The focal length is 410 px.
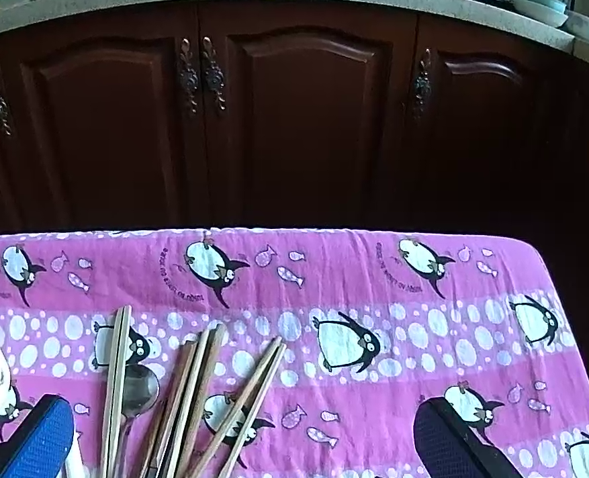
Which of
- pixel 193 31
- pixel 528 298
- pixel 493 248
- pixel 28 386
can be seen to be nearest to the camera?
pixel 28 386

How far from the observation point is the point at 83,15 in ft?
1.943

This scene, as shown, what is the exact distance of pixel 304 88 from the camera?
74.8 centimetres

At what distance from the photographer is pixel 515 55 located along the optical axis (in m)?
0.730

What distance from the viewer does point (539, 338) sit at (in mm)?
335

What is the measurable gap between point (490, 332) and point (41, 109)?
0.828 m

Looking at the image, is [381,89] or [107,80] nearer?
[107,80]

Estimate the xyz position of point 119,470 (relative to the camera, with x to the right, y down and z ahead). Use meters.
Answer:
(-0.117, 0.158, 0.234)

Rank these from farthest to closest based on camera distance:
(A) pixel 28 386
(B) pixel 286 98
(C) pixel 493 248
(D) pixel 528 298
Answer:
(B) pixel 286 98, (C) pixel 493 248, (D) pixel 528 298, (A) pixel 28 386

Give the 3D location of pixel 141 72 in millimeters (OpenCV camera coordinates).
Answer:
(-270, -314, 685)

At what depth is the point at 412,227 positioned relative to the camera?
97.1 centimetres

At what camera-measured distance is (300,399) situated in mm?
300

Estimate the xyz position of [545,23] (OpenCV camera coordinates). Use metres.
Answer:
(0.550, -0.471, 0.684)

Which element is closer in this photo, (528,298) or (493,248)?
(528,298)

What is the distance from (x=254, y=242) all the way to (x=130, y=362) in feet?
0.492

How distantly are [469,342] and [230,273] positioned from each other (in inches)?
8.68

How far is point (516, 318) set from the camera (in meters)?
0.349

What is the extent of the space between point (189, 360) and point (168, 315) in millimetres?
51

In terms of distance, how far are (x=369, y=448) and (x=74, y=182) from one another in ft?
2.593

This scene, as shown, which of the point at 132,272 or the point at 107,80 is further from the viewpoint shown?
the point at 107,80

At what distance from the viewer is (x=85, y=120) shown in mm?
717

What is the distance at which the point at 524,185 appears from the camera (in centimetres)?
91.9

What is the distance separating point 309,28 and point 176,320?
1.906 feet
